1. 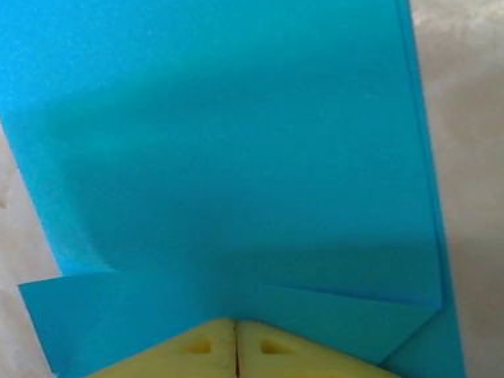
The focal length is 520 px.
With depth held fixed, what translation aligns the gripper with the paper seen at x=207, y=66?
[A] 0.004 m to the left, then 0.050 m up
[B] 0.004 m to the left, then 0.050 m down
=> [A] 0.004 m to the left, then 0.050 m up
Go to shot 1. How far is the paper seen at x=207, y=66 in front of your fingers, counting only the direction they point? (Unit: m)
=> 0.007 m
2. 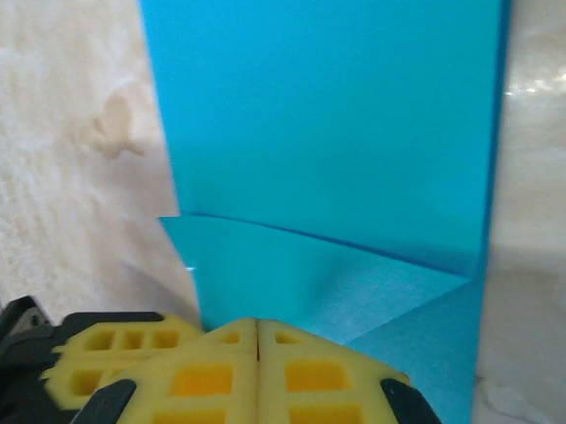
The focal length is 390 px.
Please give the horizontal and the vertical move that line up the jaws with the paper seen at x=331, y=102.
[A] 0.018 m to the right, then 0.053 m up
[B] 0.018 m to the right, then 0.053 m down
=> [A] 0.018 m to the right, then 0.053 m up
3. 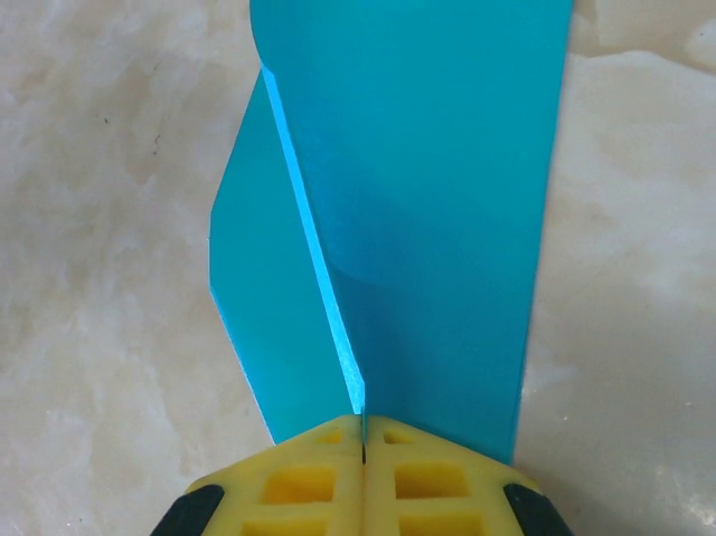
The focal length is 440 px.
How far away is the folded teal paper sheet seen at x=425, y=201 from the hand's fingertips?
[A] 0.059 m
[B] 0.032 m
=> [A] 0.059 m
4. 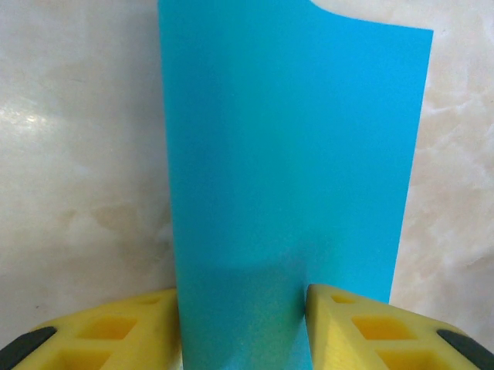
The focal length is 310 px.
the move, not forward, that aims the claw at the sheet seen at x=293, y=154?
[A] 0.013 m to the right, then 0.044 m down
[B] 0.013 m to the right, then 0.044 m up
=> [B] 0.013 m to the right, then 0.044 m up
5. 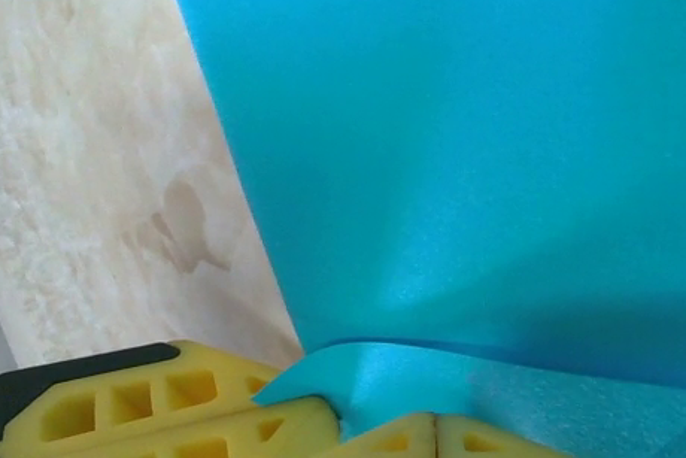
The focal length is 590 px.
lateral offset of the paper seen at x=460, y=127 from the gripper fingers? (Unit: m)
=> 0.004 m to the right
